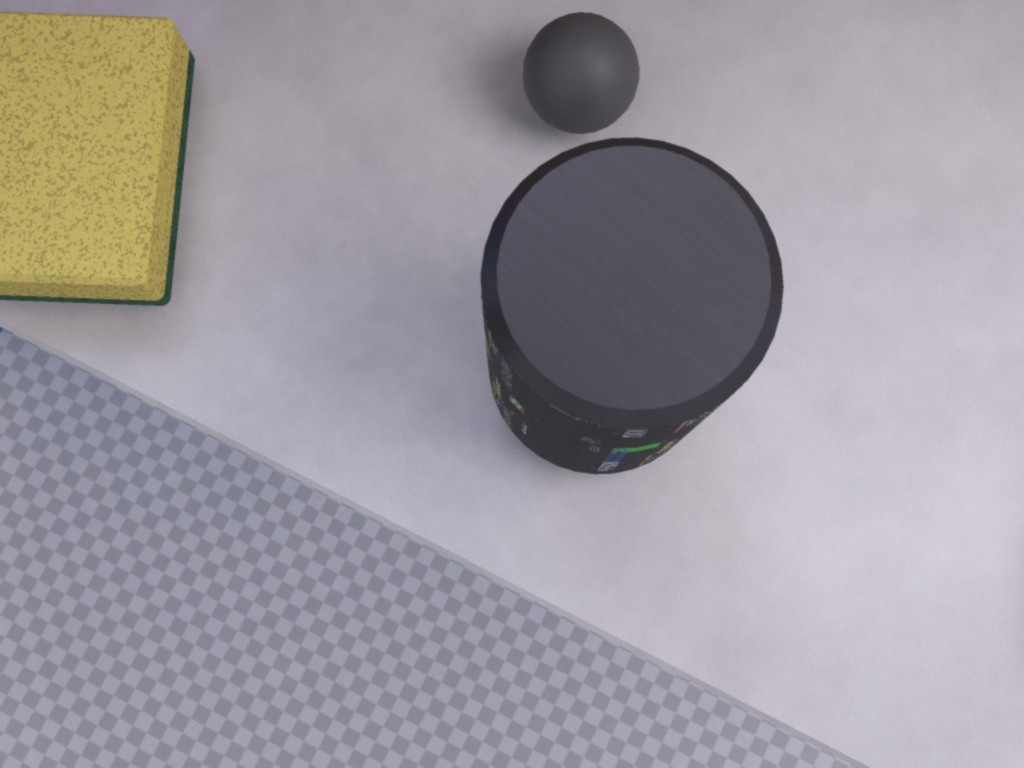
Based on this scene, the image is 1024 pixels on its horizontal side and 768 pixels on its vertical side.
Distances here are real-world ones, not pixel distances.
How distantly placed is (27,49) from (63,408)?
758mm

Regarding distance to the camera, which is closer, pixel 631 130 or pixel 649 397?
pixel 649 397

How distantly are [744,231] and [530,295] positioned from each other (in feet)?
0.178

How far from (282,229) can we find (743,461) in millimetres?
178

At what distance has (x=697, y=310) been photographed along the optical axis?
0.254 m

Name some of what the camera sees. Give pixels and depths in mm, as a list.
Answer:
- ball (581, 73): 343 mm

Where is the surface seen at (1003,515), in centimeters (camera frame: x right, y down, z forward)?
(16.4, 4.4, 35.4)

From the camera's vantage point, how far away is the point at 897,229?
0.373 meters

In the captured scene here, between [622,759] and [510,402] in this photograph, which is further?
[622,759]

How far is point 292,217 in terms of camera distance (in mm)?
374

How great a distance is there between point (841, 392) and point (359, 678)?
2.425 feet

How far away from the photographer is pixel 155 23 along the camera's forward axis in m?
0.358

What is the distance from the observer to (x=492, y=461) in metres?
0.358

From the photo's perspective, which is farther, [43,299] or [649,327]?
[43,299]

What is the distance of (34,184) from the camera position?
0.347 metres

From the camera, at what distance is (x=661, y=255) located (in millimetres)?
257

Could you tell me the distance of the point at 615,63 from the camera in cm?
34.6

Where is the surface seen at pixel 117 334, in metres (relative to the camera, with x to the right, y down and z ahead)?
(-0.136, -0.017, 0.366)
